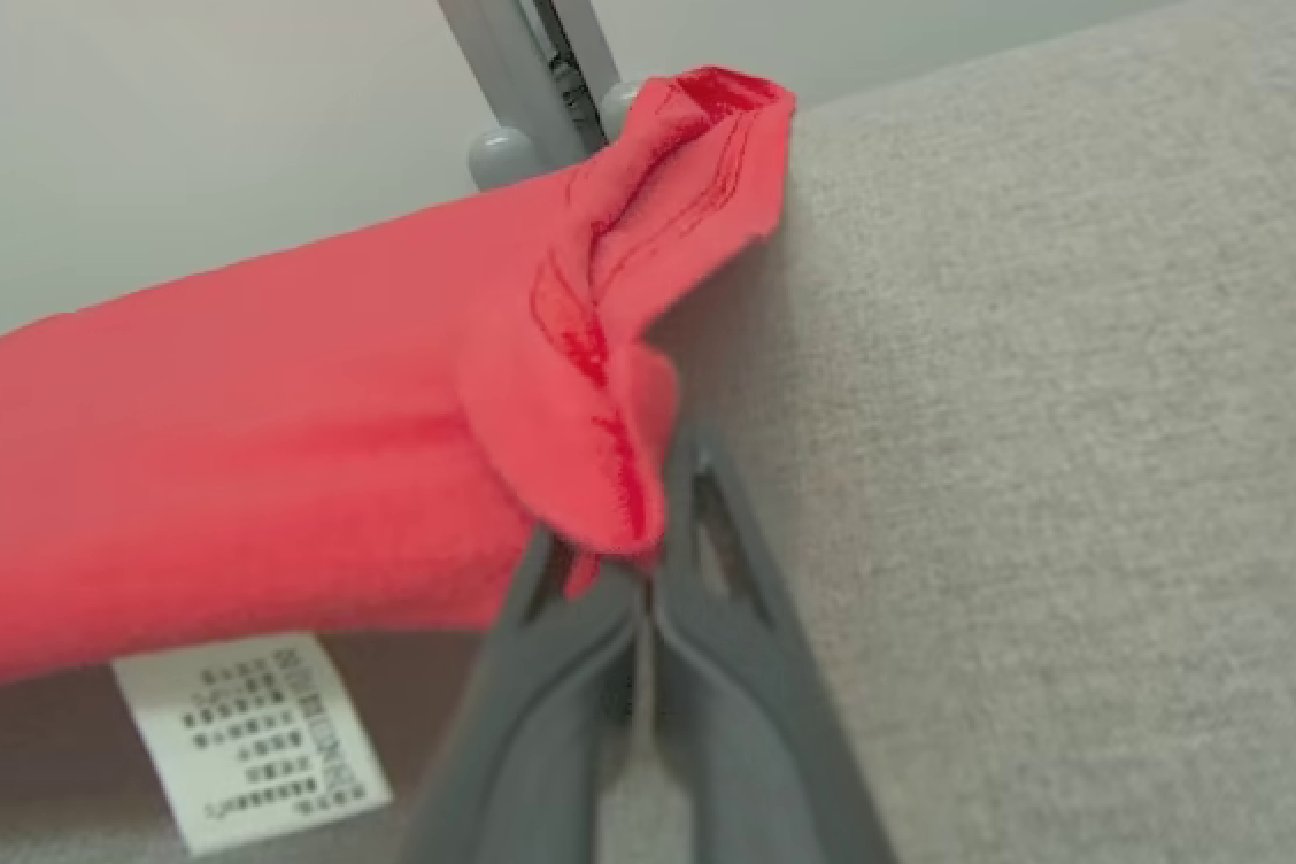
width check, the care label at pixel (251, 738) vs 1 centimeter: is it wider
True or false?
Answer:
True
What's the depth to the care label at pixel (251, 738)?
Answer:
I'd say 130 millimeters.
